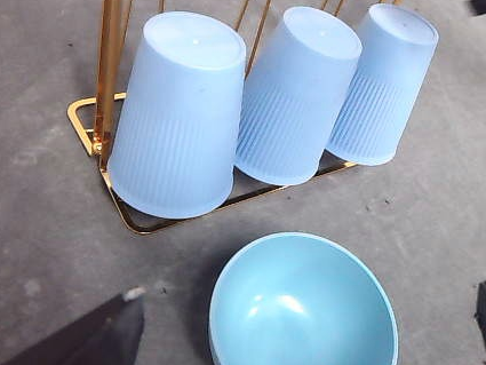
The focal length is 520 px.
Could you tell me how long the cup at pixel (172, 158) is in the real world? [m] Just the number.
0.124
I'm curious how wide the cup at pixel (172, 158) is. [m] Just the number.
0.064
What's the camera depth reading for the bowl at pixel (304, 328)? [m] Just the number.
0.358
